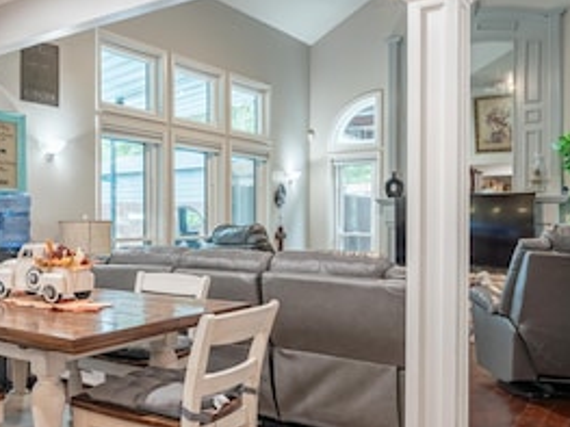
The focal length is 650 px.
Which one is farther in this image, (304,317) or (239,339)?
(304,317)

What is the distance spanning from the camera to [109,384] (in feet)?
6.95

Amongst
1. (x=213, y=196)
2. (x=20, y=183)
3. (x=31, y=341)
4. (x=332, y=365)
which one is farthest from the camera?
(x=213, y=196)

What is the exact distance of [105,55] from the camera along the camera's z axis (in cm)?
587

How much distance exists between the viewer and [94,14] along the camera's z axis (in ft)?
11.6

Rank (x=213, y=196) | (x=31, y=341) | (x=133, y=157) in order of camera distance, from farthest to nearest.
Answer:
(x=213, y=196) > (x=133, y=157) > (x=31, y=341)

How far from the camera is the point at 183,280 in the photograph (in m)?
2.85

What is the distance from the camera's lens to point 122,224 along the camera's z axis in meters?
6.27

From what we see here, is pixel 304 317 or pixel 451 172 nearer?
pixel 451 172

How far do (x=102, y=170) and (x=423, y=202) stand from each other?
13.0 feet

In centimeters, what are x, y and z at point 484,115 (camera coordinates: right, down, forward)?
(251, -128, 956)

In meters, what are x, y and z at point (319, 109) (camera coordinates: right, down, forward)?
(0.43, -1.54, 10.10)

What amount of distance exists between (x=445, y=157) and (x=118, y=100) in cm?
423

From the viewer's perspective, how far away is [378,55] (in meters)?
9.78

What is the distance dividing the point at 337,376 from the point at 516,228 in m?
5.90

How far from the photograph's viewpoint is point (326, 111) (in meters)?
10.1

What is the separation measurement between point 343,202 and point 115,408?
8261 millimetres

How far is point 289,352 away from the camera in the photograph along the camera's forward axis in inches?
138

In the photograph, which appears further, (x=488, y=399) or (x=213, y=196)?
(x=213, y=196)

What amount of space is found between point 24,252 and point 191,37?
16.2ft

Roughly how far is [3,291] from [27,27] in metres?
2.03

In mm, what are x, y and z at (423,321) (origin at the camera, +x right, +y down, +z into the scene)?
(479, 401, 2568)

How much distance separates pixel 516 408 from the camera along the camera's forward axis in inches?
174
